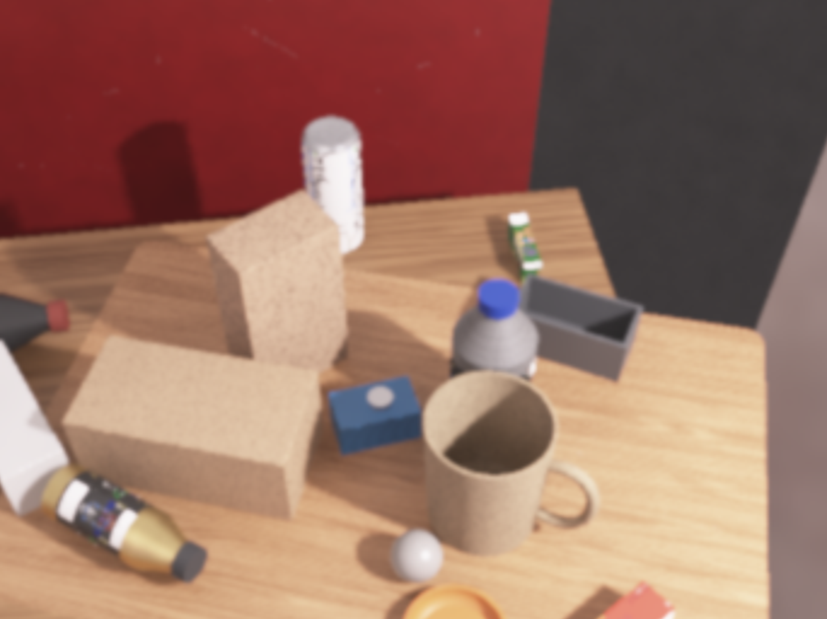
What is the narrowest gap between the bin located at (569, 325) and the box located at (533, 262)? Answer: 3.2 cm
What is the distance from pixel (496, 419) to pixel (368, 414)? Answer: 10.9 cm
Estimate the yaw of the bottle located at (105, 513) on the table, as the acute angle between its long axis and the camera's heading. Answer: 61°
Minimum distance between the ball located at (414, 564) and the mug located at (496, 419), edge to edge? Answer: 1.2 cm
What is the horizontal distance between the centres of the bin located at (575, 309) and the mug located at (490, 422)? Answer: 19.8 cm
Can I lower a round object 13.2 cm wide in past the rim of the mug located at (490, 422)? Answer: no
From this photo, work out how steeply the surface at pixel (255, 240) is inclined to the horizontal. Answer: 0°
